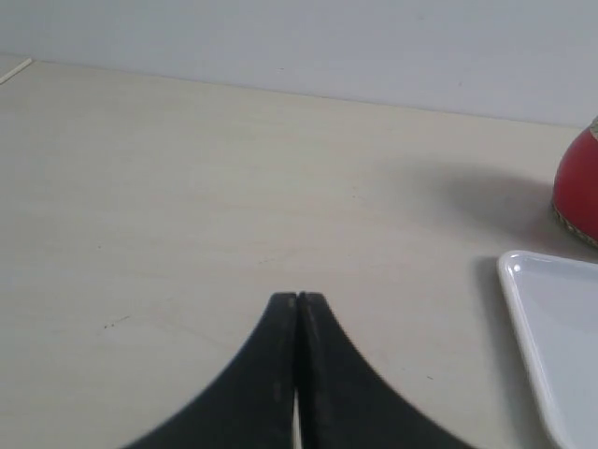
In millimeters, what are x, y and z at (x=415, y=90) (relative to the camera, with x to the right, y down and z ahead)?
(169, -161, 659)

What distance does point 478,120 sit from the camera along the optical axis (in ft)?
2.175

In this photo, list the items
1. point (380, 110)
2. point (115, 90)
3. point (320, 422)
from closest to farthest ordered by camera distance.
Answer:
point (320, 422)
point (115, 90)
point (380, 110)

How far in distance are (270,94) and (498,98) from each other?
325 mm

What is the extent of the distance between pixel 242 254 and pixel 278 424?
1.062 feet

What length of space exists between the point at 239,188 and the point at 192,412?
0.400 m

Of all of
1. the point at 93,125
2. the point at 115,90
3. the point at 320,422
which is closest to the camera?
the point at 320,422

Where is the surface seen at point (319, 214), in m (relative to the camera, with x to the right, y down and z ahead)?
(0.021, 0.011, 0.441)

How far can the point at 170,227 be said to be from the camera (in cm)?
40.1

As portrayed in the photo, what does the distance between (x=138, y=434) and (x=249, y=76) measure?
0.505 metres

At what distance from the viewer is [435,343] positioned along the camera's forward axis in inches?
13.10

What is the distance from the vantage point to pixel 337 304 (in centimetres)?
35.2

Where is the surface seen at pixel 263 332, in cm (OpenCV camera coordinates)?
(-0.7, 2.6, 9.3)

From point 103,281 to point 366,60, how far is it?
456mm

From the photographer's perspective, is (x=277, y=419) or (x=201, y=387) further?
(x=201, y=387)

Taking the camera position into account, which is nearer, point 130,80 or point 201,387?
point 201,387

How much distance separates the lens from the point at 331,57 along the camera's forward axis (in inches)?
25.03

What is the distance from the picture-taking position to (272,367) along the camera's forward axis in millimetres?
81

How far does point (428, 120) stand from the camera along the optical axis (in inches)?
25.44

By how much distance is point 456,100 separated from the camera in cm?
66.5

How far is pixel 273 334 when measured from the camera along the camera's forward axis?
9.2 cm

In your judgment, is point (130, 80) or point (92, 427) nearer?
point (92, 427)

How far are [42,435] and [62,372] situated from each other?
3.9cm
